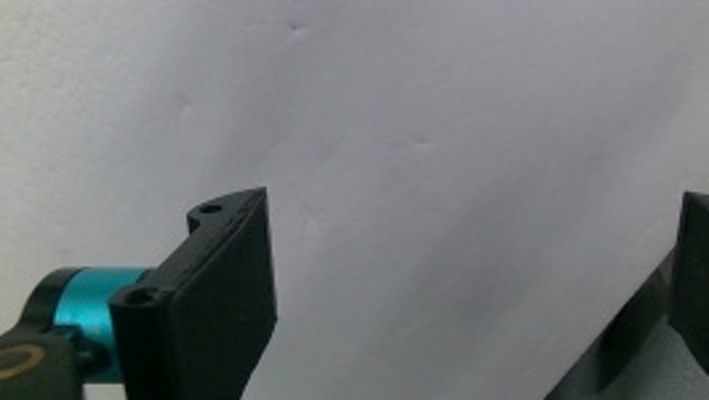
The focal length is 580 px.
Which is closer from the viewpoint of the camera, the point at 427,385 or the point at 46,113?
the point at 46,113

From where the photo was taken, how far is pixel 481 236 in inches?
8.67

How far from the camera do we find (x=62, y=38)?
187 millimetres

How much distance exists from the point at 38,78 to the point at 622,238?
0.705 feet

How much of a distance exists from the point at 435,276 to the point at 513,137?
0.208 ft

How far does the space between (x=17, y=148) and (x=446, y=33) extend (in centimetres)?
14.7

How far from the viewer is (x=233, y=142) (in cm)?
20.1

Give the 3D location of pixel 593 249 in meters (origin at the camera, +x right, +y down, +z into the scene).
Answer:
(0.096, 0.020, 0.223)

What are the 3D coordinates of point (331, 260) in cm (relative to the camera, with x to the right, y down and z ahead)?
(-0.8, 2.3, 22.4)

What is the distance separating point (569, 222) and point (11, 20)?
7.87 inches

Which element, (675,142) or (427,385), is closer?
(675,142)

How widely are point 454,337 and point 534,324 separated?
34mm

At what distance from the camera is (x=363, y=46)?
18.7 centimetres

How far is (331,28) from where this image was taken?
0.605 ft

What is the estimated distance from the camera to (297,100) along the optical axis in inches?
7.64

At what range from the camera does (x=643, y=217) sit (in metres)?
0.217

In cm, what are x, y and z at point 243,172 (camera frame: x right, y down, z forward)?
(-3.8, -1.0, 20.6)

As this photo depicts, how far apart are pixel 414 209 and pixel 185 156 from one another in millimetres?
83

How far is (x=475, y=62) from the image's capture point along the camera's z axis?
0.190 meters

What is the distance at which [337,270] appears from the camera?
226 millimetres
